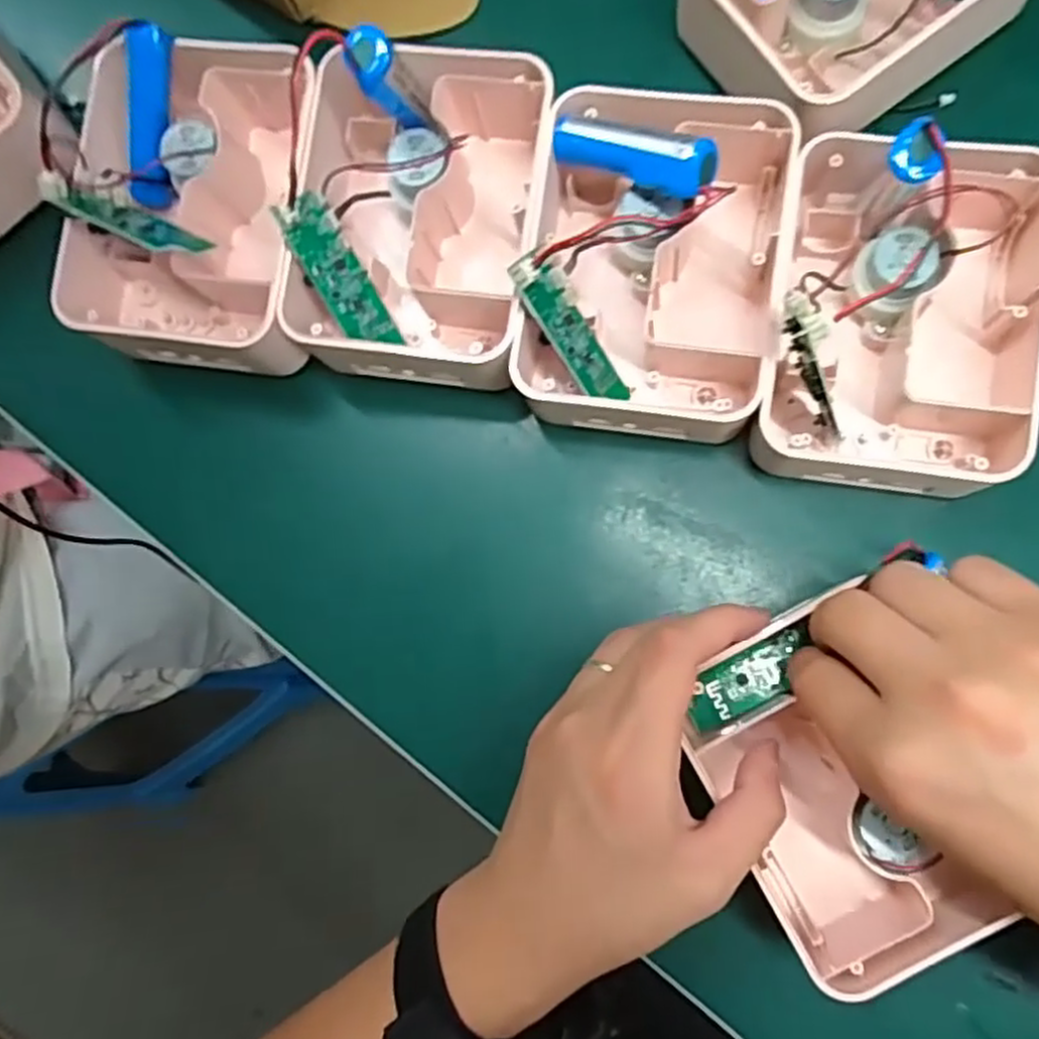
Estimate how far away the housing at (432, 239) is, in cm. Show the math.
Edge pixels: (444, 47), (391, 381)
Real span ≈ 14.3 cm
Span in pixels = sqrt((444 - 391)^2 + (381 - 47)^2) = 338 px
Focal length ≈ 750 px
Depth = focal length * real span / span in pixels = 750 * 14.3 / 338 = 31.7 cm
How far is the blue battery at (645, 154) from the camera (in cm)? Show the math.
Edge pixels: (552, 149), (716, 173)
Real span ≈ 6.3 cm
Span in pixels = sqrt((716 - 552)^2 + (173 - 149)^2) = 166 px
Depth = focal length * real span / span in pixels = 750 * 6.3 / 166 = 28.5 cm
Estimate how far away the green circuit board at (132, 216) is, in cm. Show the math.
Edge pixels: (39, 182), (205, 252)
Real span ≈ 7.2 cm
Span in pixels = sqrt((205 - 39)^2 + (252 - 182)^2) = 180 px
Depth = focal length * real span / span in pixels = 750 * 7.2 / 180 = 30.0 cm
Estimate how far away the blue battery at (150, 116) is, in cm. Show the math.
Edge pixels: (147, 22), (153, 211)
Real span ≈ 8.0 cm
Span in pixels = sqrt((153 - 147)^2 + (211 - 22)^2) = 189 px
Depth = focal length * real span / span in pixels = 750 * 8.0 / 189 = 31.7 cm
